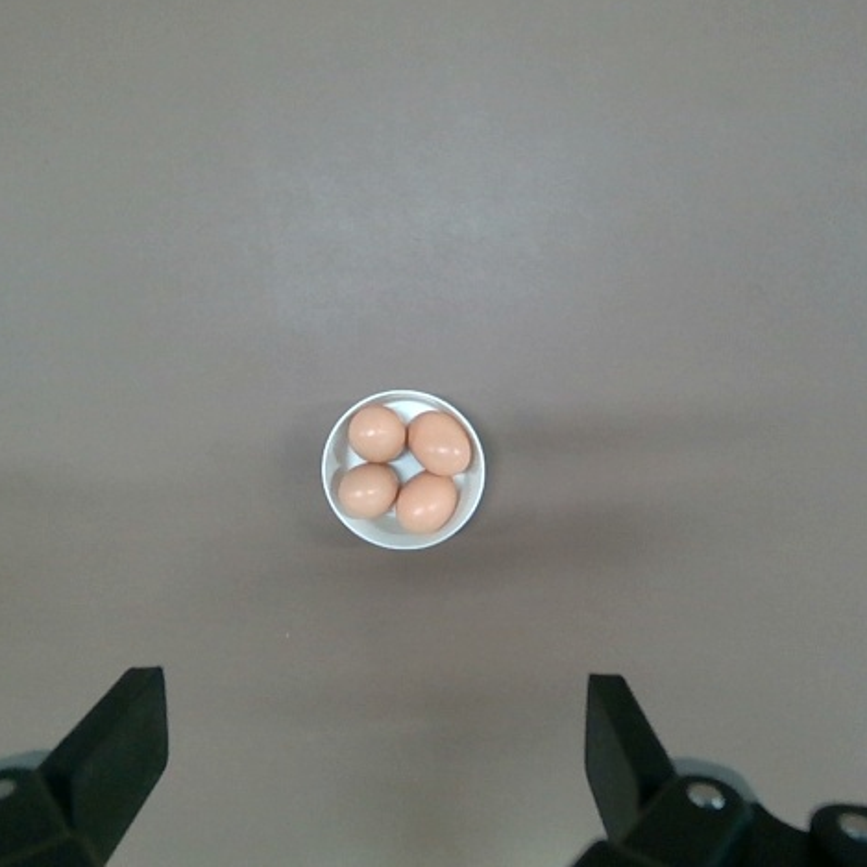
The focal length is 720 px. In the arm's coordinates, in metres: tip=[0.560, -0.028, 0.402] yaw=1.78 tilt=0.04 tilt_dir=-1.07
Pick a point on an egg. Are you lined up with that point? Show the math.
Egg: pixel (439, 442)
Going straight down, the gripper lands at: (428, 445)
Gap right in the image ≈ 0.007 m
Gap up in the image ≈ 0.001 m
Image right, in the arm's axes = (cos(yaw), sin(yaw)) = (cos(1.78), sin(1.78)) = (-0.208, 0.978)
Image up, in the arm's axes = (-sin(yaw), cos(yaw)) = (-0.978, -0.208)
Move = gap right · image right + gap up · image up = 0.007 · (-0.208, 0.978) + 0.001 · (-0.978, -0.208) = (-0.002, 0.007) m
Target = tip + move = (0.560, -0.028) + (-0.002, 0.007) = (0.558, -0.021) m
Distance to move = √((-0.002)² + 0.007²) = 0.007 m
Lined up (within 0.02 m)? 0.007 < 0.02, so yes
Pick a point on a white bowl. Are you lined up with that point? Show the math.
White bowl: pixel (411, 403)
Going straight down, the gripper lands at: (428, 445)
Gap right in the image ≈ -0.014 m
Gap up in the image ≈ 0.026 m
Image right, in the arm's axes = (cos(yaw), sin(yaw)) = (cos(1.78), sin(1.78)) = (-0.208, 0.978)
Image up, in the arm's axes = (-sin(yaw), cos(yaw)) = (-0.978, -0.208)
Move = gap right · image right + gap up · image up = -0.014 · (-0.208, 0.978) + 0.026 · (-0.978, -0.208) = (-0.023, -0.019) m
Target = tip + move = (0.560, -0.028) + (-0.023, -0.019) = (0.537, -0.047) m
Distance to move = √((-0.023)² + (-0.019)²) = 0.030 m
Lined up (within 0.02 m)? 0.030 ≥ 0.02, so no
